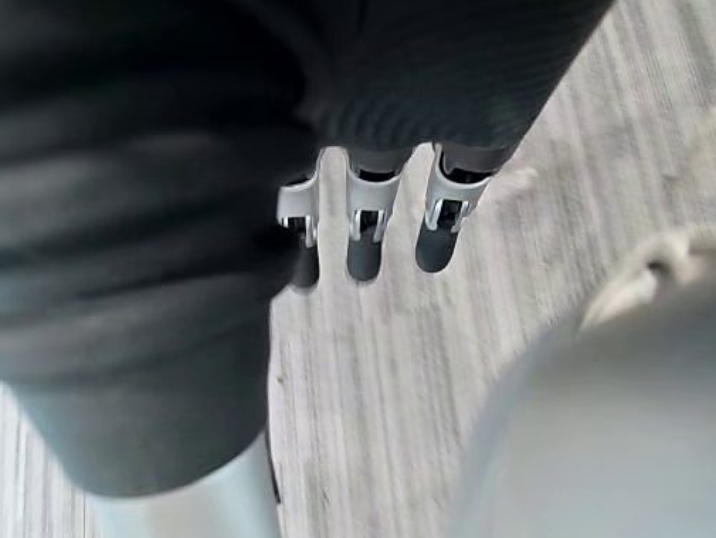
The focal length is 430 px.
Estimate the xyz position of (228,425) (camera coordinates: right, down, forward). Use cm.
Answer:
(-2.1, 2.5, 6.7)

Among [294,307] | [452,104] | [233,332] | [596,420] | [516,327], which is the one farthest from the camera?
[294,307]

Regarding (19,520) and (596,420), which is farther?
(19,520)

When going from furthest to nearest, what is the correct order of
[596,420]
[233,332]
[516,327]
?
1. [516,327]
2. [596,420]
3. [233,332]

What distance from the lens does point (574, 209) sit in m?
0.549

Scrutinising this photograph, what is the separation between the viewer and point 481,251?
1.889ft

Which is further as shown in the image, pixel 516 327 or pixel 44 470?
pixel 44 470

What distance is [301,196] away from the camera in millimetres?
144

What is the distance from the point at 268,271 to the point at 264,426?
3.1cm

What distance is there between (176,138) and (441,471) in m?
0.565

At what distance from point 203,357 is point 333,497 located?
0.593 metres

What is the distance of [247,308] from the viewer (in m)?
0.062

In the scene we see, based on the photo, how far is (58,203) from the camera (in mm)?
46

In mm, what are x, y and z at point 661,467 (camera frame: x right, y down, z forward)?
(83, 54, 117)

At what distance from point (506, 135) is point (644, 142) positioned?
54.9cm

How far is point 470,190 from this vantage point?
14.9cm

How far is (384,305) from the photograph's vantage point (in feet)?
1.990

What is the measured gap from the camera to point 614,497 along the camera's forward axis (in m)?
0.123

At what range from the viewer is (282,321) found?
25.94 inches

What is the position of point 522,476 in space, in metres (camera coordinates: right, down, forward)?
(0.061, 0.076, 0.155)

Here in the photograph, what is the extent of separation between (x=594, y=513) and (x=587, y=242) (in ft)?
1.538

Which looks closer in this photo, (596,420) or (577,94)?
(596,420)

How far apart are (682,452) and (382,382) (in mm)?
482
